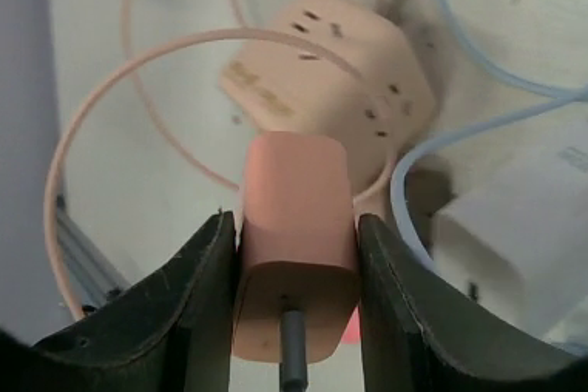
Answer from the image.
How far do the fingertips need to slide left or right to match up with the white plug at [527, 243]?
right 2.3 in

